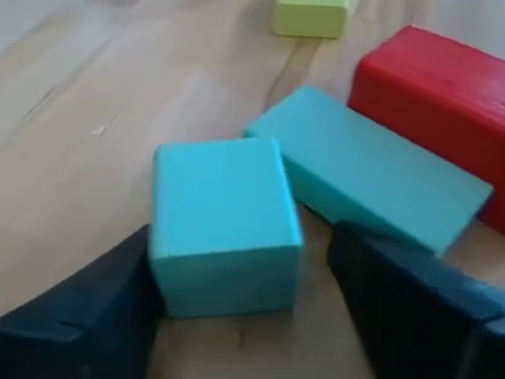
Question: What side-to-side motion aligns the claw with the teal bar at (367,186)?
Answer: Best guess: 0.9 inches right.

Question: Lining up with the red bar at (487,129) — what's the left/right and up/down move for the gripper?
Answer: 1.9 inches right and 1.2 inches up to line up with the red bar at (487,129).

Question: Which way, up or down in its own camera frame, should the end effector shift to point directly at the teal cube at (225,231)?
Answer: Up, in the camera frame.

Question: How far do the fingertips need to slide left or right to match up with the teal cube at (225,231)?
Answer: Probably 0.4 inches left.

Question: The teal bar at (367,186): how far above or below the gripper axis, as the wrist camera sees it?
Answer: Roughly 0.7 inches up.

